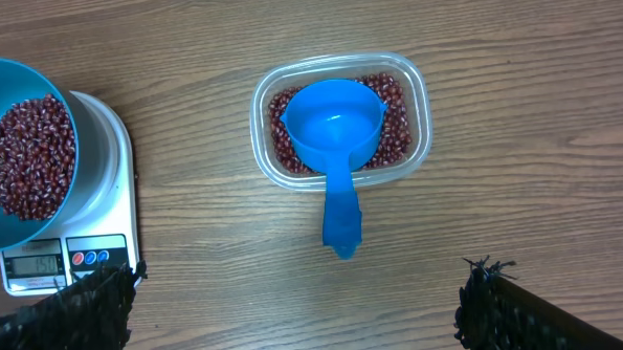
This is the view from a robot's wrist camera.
Is the blue bowl near (5, 83) positioned less than 56 centimetres from the arm's fingertips? Answer yes or no.
Answer:
yes
Are the gripper fingertips closer than 17 centimetres to the blue scoop near (333, 114)? Answer yes or no.
Answer:
no
How far should the hand move laterally to line up with the scale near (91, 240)? A rough figure will do.
Answer:
left by 23 centimetres
